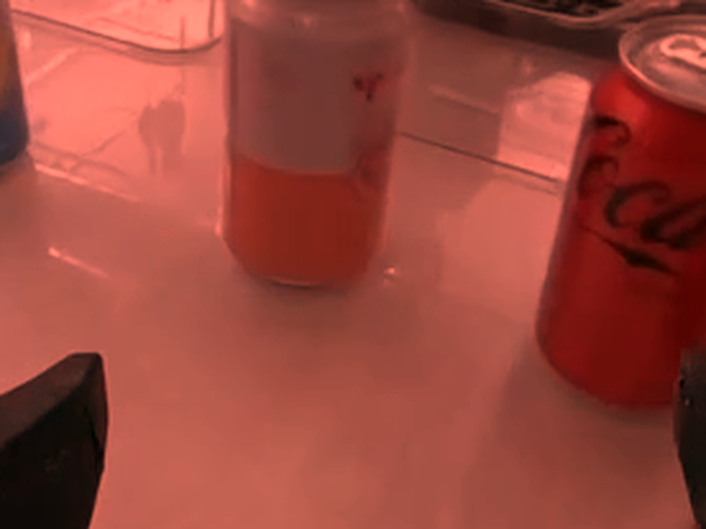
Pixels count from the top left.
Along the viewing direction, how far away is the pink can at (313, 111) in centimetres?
I'd estimate 28.4 cm.
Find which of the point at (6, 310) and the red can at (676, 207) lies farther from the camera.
The point at (6, 310) lies farther out.
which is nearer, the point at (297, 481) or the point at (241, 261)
The point at (297, 481) is closest.
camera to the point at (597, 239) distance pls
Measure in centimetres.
It's about 26.1 cm away.
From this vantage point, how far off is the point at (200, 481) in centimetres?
Looks like 26.4 cm.
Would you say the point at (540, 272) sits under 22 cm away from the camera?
No.
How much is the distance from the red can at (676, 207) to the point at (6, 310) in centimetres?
I get 23.9 cm.
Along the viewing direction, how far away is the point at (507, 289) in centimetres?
Roughly 34.9 cm from the viewpoint.
